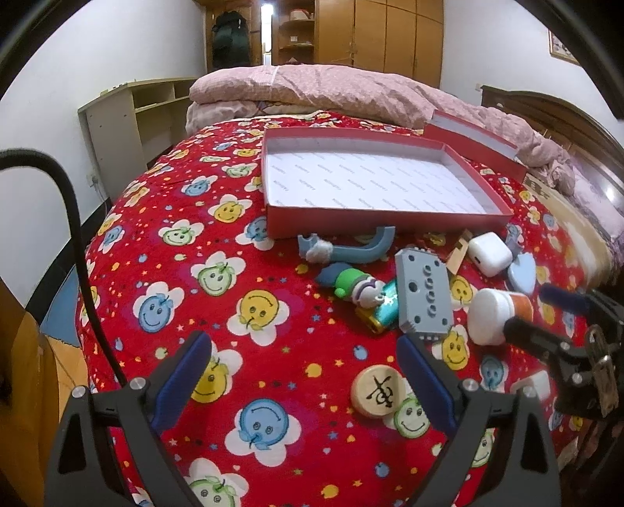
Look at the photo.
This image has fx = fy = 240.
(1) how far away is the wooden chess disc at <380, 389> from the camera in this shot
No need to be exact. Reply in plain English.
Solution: The range from the camera to the wooden chess disc at <380, 389> is 11 cm.
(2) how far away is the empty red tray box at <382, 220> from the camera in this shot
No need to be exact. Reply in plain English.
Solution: The range from the camera to the empty red tray box at <382, 220> is 18 cm.
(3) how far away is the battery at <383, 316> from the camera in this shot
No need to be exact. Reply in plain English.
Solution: The range from the camera to the battery at <383, 316> is 14 cm.
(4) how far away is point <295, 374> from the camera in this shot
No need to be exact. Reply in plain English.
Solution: The range from the camera to point <295, 374> is 13 cm.
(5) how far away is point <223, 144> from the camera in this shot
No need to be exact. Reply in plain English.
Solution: The range from the camera to point <223, 144> is 34 cm.
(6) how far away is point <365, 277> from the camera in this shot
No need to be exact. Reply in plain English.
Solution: The range from the camera to point <365, 277> is 14 cm.
